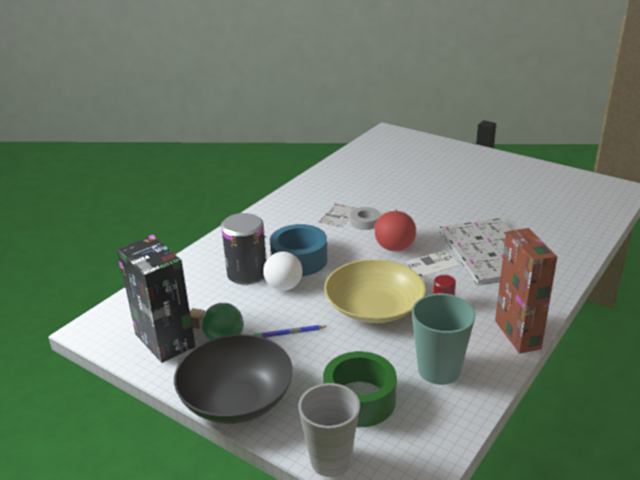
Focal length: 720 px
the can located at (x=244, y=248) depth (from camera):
1.23 meters.
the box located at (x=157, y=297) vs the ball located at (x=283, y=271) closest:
The box.
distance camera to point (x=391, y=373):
1.00 meters.
